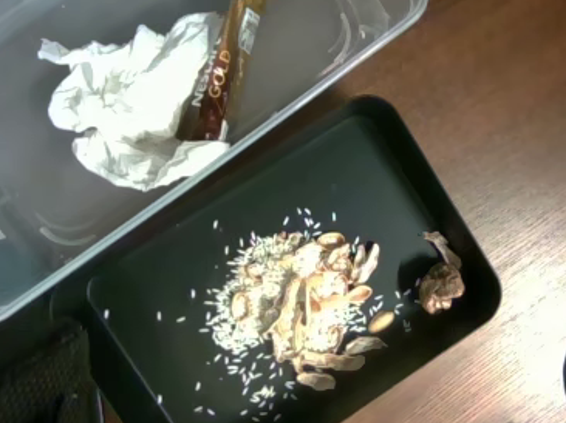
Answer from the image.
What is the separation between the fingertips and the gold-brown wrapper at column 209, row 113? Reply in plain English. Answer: From the end effector fingertips to the gold-brown wrapper it is 25.8cm.
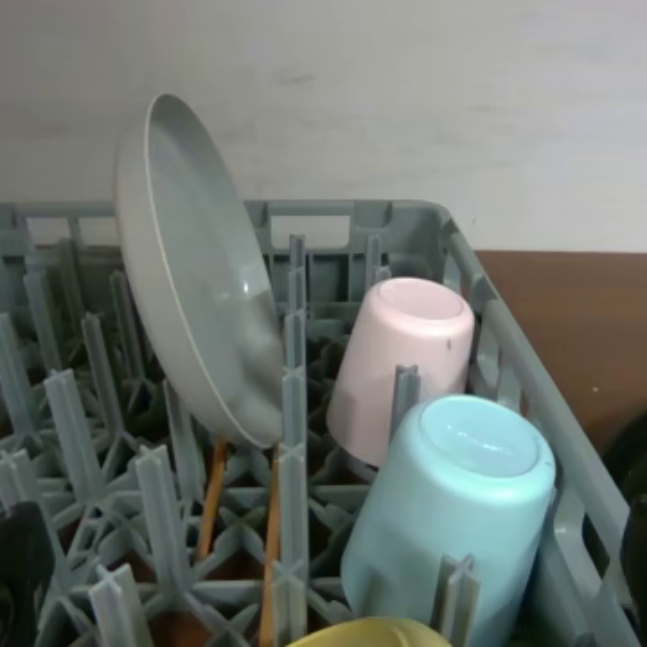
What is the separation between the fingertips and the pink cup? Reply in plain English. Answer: From the end effector fingertips to the pink cup it is 19.1cm.
